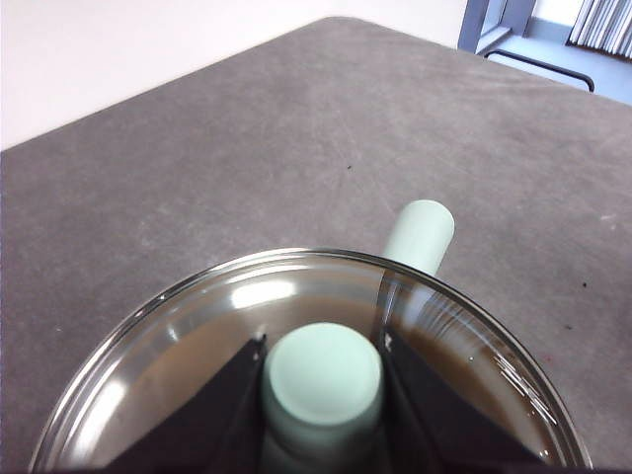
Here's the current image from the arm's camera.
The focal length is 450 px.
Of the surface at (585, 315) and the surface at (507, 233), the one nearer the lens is the surface at (585, 315).
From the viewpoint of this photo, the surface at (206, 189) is 0.44 m away.
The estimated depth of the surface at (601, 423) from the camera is 0.29 m.
